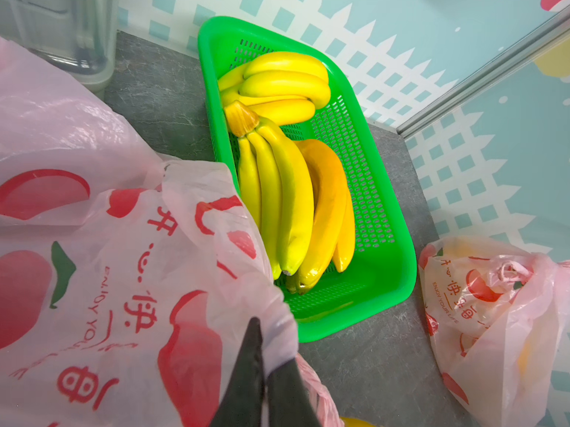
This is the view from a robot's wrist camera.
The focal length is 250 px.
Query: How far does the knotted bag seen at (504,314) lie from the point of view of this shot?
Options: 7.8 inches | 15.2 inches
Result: 15.2 inches
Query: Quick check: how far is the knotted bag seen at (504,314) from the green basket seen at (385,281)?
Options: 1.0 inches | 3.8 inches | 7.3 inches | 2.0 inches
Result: 7.3 inches
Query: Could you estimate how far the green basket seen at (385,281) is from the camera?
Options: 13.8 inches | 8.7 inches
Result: 13.8 inches
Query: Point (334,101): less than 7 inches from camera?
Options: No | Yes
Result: No
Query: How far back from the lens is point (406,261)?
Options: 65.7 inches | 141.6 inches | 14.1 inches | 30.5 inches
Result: 14.1 inches
